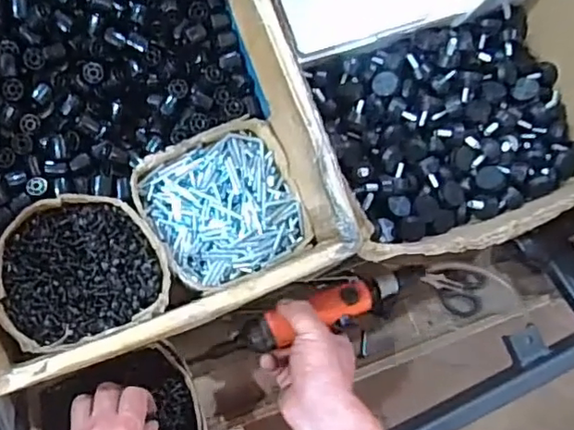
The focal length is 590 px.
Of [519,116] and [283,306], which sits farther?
[519,116]

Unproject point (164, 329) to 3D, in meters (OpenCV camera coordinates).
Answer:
(-0.100, 0.093, 0.465)

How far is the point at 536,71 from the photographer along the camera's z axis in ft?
2.45

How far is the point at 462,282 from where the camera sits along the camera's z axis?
79.4 cm

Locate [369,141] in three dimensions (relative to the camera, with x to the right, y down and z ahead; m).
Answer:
(0.087, -0.080, 0.674)

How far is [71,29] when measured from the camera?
1.893ft

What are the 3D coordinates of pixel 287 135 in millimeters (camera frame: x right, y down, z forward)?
(-2, -79, 595)

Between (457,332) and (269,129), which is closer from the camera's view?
(269,129)

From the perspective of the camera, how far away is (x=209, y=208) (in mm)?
602

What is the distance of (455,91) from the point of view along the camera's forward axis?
70.2 centimetres

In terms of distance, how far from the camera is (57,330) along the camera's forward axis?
538mm

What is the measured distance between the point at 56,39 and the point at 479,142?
472 mm

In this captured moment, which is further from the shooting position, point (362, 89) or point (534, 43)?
point (534, 43)

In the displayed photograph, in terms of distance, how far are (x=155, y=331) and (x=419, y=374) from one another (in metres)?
0.89

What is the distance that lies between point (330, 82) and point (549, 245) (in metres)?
0.37

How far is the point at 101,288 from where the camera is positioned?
558 mm

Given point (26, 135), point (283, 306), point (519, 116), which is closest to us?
point (26, 135)

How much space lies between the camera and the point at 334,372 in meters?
0.57

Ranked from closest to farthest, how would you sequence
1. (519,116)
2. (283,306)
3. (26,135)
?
(26,135)
(283,306)
(519,116)

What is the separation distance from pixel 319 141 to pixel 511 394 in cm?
25.6

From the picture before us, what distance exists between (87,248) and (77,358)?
0.15m

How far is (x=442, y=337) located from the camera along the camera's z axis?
0.73 m

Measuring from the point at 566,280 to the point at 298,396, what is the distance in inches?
15.90
